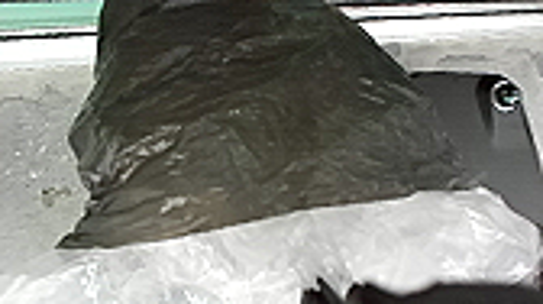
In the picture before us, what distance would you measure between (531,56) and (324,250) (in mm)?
1106

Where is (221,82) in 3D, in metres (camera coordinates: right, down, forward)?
(-0.030, -0.042, 0.176)

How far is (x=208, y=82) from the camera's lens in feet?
0.58

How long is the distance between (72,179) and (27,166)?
3.91 inches

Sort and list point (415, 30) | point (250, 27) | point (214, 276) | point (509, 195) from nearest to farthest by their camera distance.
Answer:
point (214, 276), point (250, 27), point (509, 195), point (415, 30)

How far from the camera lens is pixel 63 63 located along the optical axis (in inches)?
26.38

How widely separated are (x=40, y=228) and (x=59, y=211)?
4.9cm

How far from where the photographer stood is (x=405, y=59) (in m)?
0.81

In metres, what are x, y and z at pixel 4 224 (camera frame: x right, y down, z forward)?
(-0.555, 0.152, 0.610)

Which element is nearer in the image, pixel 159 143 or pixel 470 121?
pixel 159 143

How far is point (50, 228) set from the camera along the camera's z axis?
638 millimetres

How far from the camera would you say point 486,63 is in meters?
0.86

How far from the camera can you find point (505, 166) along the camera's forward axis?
0.52 meters

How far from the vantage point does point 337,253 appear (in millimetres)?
142

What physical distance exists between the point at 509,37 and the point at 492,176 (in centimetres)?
63.5

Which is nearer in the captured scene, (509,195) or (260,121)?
(260,121)

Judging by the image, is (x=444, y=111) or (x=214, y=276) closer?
(x=214, y=276)

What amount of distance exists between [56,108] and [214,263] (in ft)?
2.35

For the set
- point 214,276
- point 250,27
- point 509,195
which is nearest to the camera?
point 214,276

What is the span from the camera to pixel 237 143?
15.7 cm

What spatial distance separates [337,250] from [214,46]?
0.14 meters

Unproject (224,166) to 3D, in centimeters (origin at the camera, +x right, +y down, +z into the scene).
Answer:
(-2.4, 0.8, 15.0)

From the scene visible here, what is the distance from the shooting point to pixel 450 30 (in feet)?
2.77
